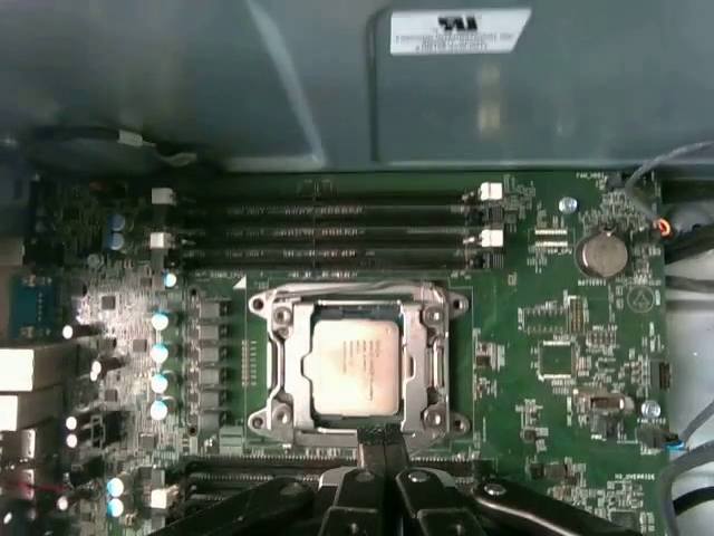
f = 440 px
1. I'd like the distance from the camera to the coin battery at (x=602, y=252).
19.9 centimeters
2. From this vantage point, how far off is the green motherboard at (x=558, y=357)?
20.4 centimeters
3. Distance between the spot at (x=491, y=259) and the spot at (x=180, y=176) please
15.1 centimeters
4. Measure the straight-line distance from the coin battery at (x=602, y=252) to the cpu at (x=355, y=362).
12.3 centimeters
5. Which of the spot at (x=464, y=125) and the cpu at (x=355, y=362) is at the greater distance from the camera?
the cpu at (x=355, y=362)
